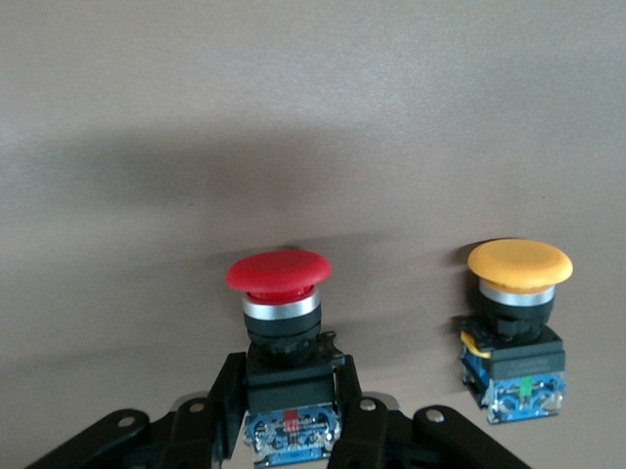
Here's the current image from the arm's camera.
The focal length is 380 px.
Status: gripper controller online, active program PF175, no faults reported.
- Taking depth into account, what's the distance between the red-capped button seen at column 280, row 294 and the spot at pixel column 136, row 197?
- My estimate is 75 mm.
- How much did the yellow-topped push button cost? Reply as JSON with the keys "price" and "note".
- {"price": null, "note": "The photo can't show what it cost."}
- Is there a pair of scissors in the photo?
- No, there are no scissors in view.
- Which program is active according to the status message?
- PF175
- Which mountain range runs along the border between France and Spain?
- The Pyrenees
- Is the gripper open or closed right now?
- The gripper is closed around a push button.
